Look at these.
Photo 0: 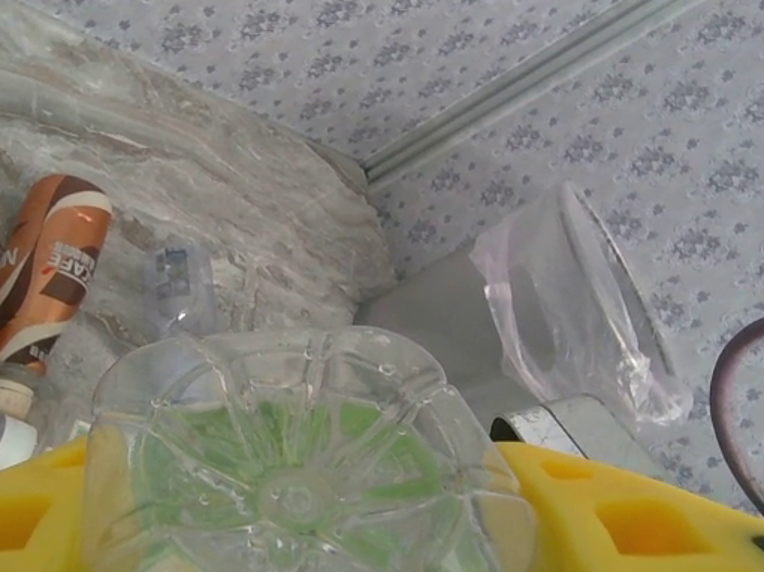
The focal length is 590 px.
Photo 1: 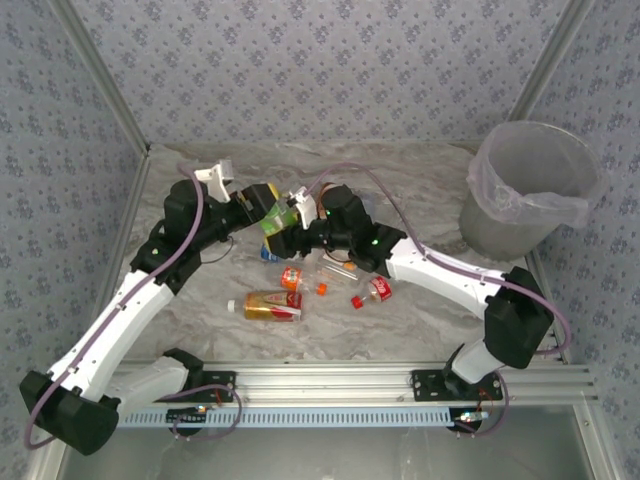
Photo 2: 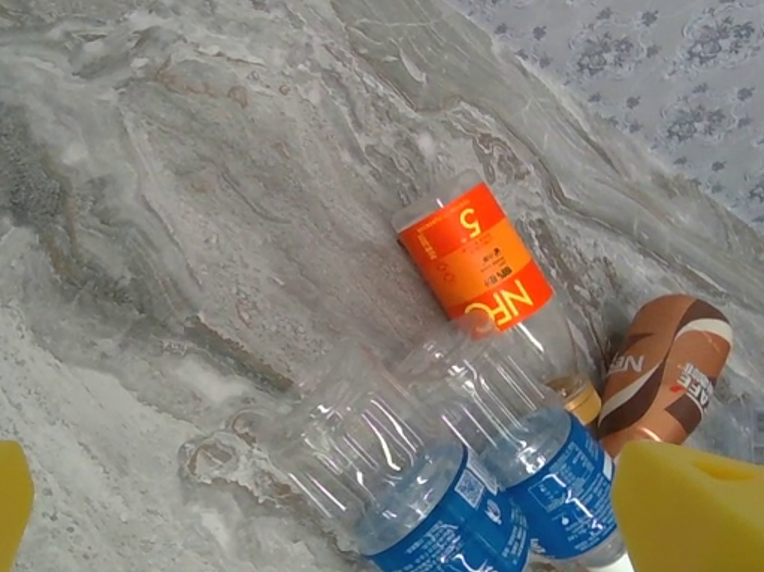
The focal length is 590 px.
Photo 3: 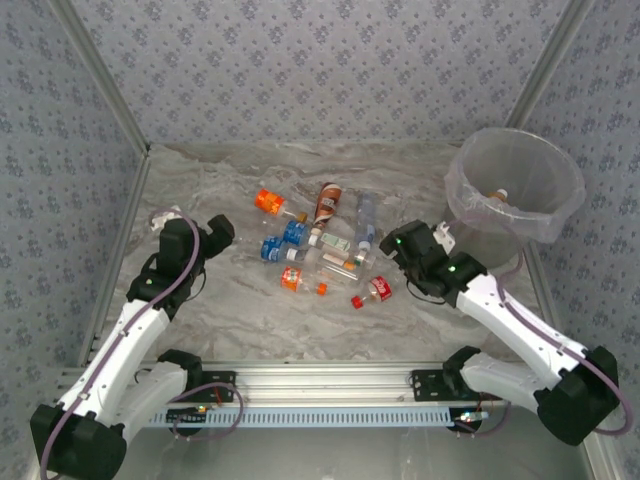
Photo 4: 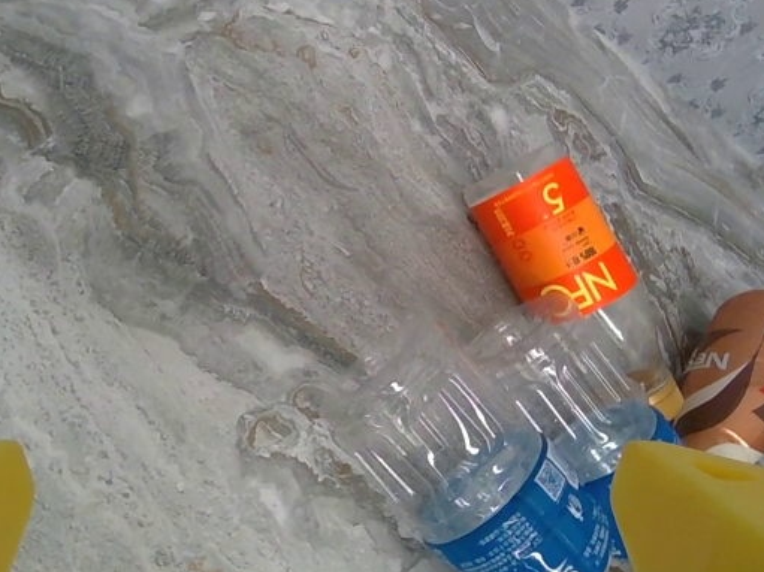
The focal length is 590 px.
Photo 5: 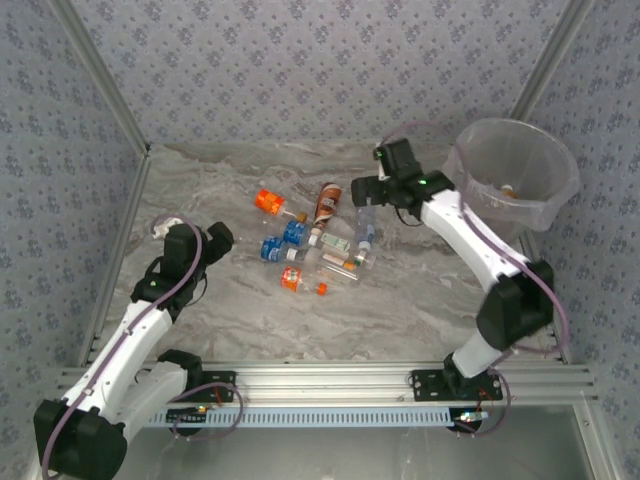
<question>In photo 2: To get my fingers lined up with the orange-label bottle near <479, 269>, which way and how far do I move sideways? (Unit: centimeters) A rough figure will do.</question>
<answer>right 9</answer>
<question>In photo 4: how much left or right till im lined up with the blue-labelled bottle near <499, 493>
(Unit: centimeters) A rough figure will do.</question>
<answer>right 7</answer>
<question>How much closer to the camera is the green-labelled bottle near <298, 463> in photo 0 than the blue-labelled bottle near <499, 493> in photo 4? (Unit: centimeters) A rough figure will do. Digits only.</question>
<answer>15</answer>
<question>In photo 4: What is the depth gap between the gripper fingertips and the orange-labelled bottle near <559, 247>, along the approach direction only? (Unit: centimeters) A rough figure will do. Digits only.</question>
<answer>20</answer>
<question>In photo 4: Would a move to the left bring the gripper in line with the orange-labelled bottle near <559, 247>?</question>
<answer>nope</answer>
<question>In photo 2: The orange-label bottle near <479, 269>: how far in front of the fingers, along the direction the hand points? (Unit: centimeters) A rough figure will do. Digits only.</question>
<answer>22</answer>
